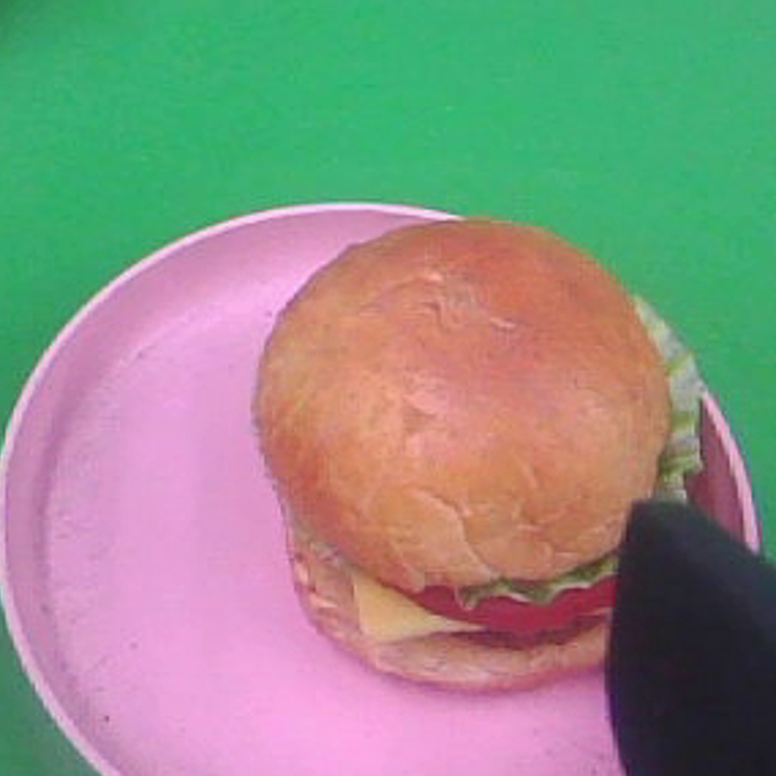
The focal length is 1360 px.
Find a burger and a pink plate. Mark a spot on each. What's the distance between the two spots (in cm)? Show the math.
Burger: at (461, 417), depth ≈ 30.7 cm
Pink plate: at (151, 581), depth ≈ 38.4 cm
Offset across the image ≈ 9.4 cm
Depth offset = 38.4 − 30.7 = 7.7 cm
Straight-line distance = √(offset across the image² + depth offset²) = √(9.4² + 7.7²) = 12.2 cm
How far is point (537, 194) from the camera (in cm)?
48.8
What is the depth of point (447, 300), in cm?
32.0
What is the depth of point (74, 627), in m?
0.375
